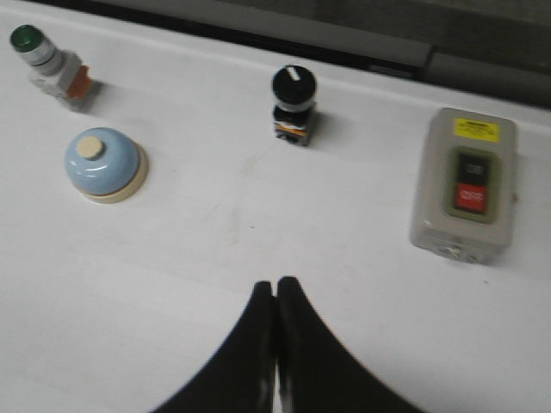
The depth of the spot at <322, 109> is 15.2 in.
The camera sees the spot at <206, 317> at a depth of 12.8 in.
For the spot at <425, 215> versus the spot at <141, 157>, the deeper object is the spot at <141, 157>.
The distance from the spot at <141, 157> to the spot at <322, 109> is 6.5 in.
